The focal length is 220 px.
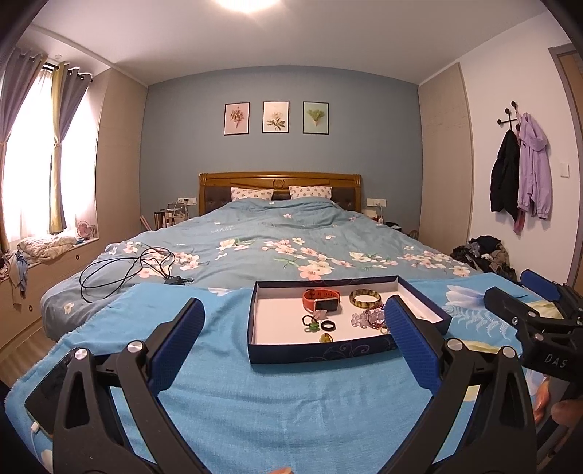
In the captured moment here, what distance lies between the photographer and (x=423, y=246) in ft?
3.654

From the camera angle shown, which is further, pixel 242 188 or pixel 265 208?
pixel 242 188

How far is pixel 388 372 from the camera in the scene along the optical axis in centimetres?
21.5

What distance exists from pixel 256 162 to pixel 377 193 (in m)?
1.426

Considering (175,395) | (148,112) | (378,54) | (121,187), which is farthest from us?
(148,112)

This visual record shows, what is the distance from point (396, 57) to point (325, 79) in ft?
2.924

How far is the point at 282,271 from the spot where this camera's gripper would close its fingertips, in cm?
53.0

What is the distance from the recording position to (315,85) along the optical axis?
7.184 feet

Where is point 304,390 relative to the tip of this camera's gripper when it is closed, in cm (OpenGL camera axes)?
(1.1, -13.1, -6.8)

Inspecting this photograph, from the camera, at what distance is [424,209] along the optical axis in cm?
243.1

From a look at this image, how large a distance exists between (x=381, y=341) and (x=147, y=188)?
2.997 m

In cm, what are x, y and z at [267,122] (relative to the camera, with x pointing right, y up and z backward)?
(-30.2, 125.0, -227.5)

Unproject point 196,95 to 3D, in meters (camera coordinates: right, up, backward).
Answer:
(-1.189, 1.692, -2.159)

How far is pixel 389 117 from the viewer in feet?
7.494

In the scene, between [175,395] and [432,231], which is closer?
[175,395]

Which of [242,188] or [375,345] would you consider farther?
[242,188]

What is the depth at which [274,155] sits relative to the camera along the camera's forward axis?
235.9 cm

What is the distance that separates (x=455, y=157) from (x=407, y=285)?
2161 mm

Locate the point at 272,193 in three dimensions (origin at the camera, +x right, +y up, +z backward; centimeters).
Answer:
(-22.4, 42.6, -229.7)

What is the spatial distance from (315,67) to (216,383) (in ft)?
9.601

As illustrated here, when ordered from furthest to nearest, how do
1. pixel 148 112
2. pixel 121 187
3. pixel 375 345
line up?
1. pixel 148 112
2. pixel 121 187
3. pixel 375 345

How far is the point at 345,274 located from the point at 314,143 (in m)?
2.011

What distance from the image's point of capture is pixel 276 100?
7.287 ft

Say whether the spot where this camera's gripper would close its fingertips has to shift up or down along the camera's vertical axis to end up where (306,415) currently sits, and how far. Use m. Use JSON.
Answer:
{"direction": "down", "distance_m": 0.138}

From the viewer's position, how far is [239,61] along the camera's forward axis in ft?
6.461

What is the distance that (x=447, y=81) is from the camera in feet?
5.167

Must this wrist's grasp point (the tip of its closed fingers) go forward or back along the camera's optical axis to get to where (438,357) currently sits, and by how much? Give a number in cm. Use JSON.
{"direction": "back", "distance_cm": 7.2}
